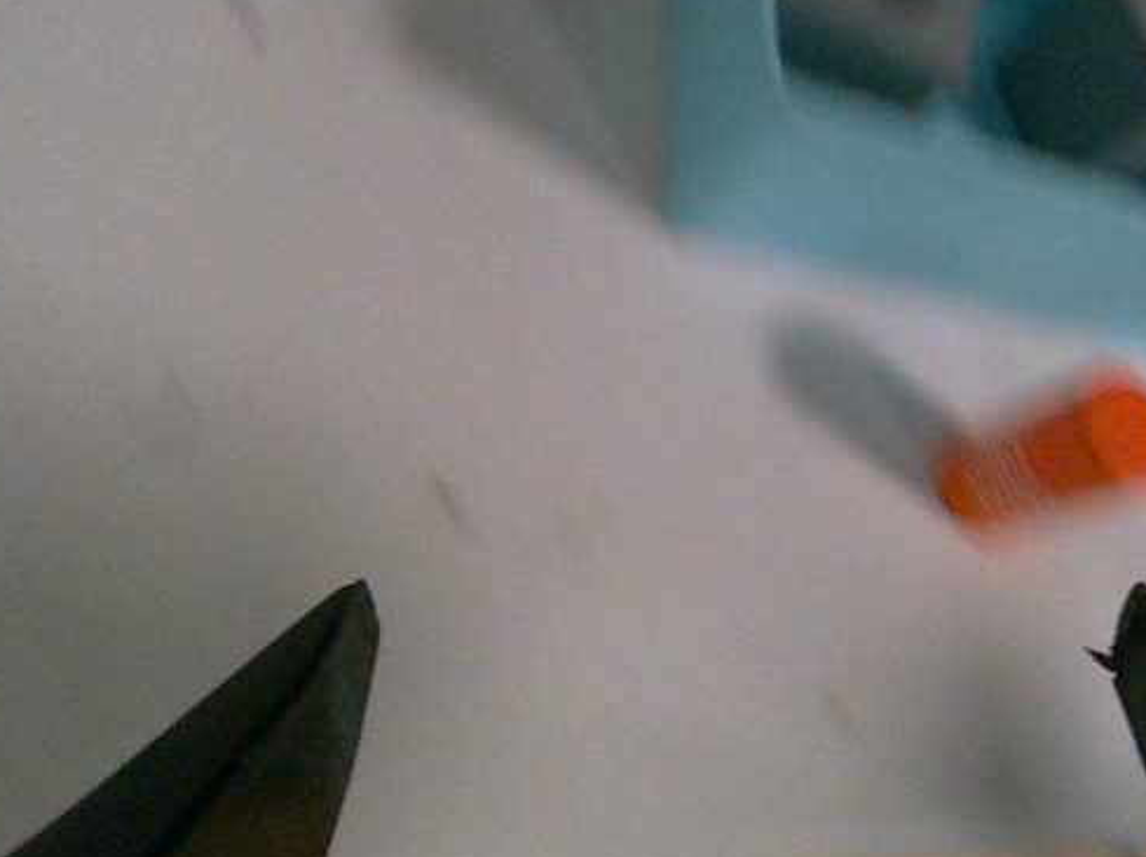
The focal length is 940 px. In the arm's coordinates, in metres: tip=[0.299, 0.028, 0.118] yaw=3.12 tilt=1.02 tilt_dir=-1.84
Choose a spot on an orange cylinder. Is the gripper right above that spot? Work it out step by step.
Orange cylinder: pixel (1102, 436)
Where the gripper would land: (386, 748)
Gap right in the picture ≈ 0.210 m
Gap up in the picture ≈ 0.103 m
Picture right, in the arm's axes = (cos(yaw), sin(yaw)) = (cos(3.12), sin(3.12)) = (-1.000, 0.022)
Picture up, in the arm's axes = (-sin(yaw), cos(yaw)) = (-0.022, -1.000)
Move = gap right * picture right + gap up * picture up = 0.210 * (-1.000, 0.022) + 0.103 * (-0.022, -1.000) = (-0.212, -0.098) m
Target = tip + move = (0.299, 0.028) + (-0.212, -0.098) = (0.087, -0.070) m
Distance to move = sqrt((-0.212)^2 + (-0.098)^2) = 0.234 m
Lined up (within 0.02 m)? 0.234 >= 0.02, so no
